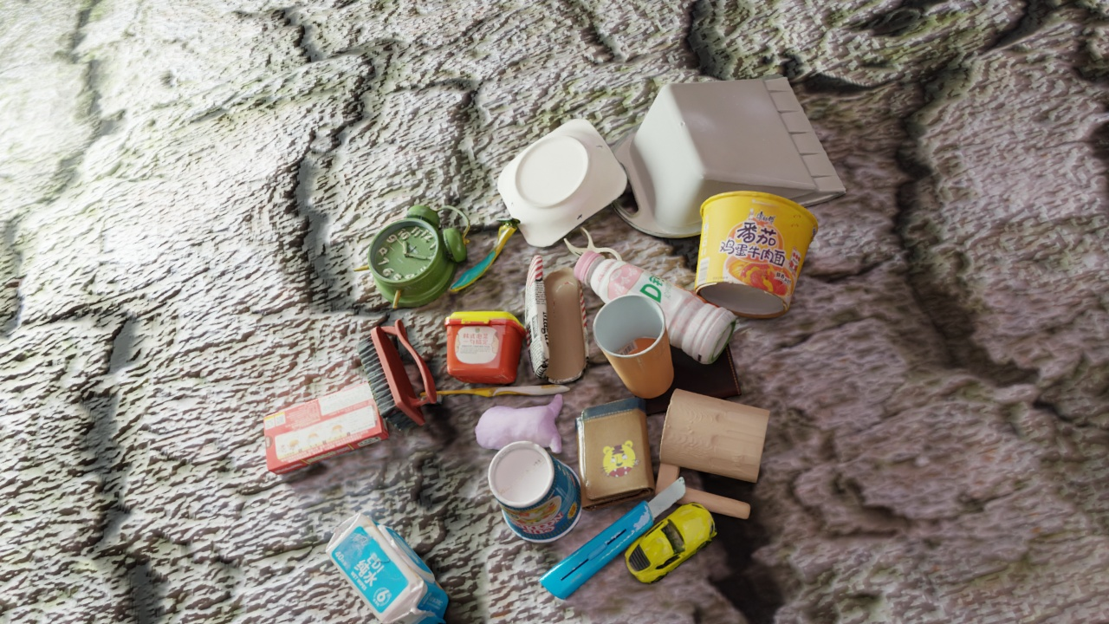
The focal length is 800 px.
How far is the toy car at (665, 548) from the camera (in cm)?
83.9
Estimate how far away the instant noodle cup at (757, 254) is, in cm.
92.9
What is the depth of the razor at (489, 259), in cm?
106.5
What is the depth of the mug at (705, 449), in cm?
86.1
